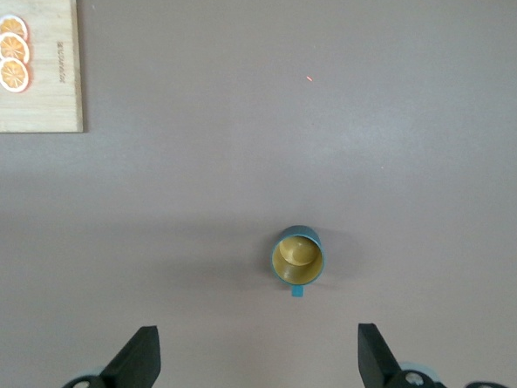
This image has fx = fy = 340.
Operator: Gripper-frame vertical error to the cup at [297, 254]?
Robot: down by 7.1 centimeters
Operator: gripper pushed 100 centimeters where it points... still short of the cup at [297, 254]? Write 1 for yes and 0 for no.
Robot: 0
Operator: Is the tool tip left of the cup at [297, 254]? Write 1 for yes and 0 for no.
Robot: 1
